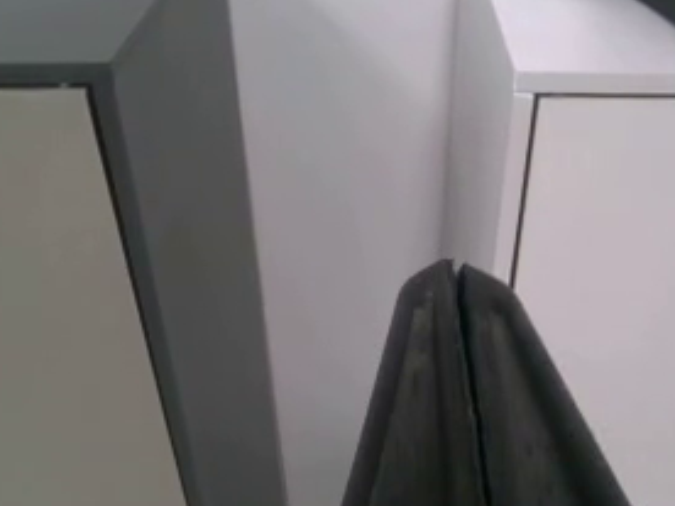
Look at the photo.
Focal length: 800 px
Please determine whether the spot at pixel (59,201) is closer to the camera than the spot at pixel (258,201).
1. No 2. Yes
2.
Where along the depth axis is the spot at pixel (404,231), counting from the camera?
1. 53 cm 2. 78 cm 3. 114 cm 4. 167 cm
2.
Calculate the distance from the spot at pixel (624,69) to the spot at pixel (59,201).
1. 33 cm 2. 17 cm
1.
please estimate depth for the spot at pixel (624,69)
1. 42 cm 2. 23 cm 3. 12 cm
1.
